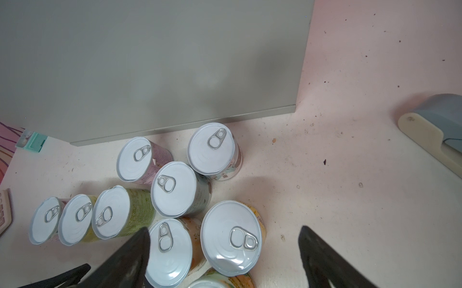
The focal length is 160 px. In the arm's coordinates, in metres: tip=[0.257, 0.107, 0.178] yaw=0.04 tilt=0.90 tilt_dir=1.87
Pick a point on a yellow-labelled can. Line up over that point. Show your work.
Yellow-labelled can: pixel (231, 237)
Going straight down, the gripper lands at: (248, 225)
Gap right in the picture ≈ -0.022 m
Gap up in the picture ≈ -0.012 m
Picture right, in the arm's axes = (cos(yaw), sin(yaw)) = (cos(0.04), sin(0.04)) = (0.999, 0.040)
Picture up, in the arm's axes = (-sin(yaw), cos(yaw)) = (-0.040, 0.999)
Move = gap right · picture right + gap up · picture up = -0.022 · (0.999, 0.040) + (-0.012) · (-0.040, 0.999) = (-0.021, -0.013) m
New position = tip + move = (0.257, 0.107) + (-0.021, -0.013) = (0.236, 0.094) m
Length of the move = √((-0.021)² + (-0.013)²) = 0.025 m
Already lined up (within 0.02 m)? 0.025 ≥ 0.02, so no
